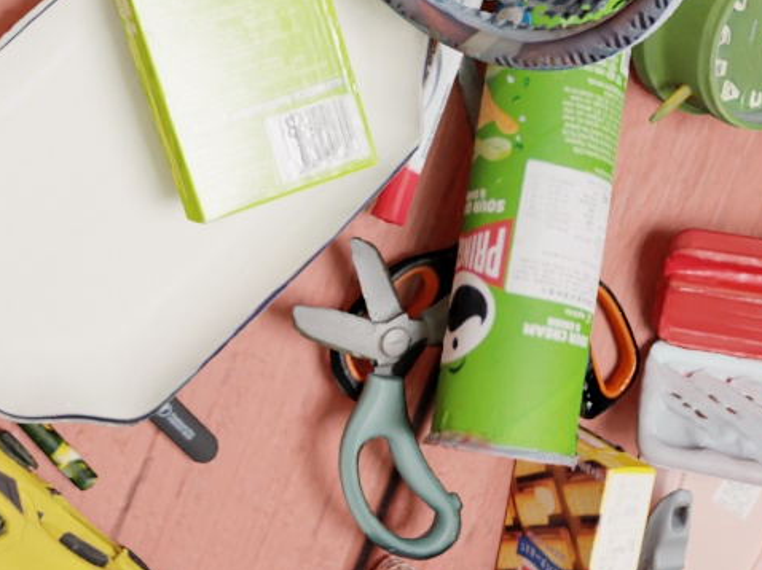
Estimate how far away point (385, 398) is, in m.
0.71
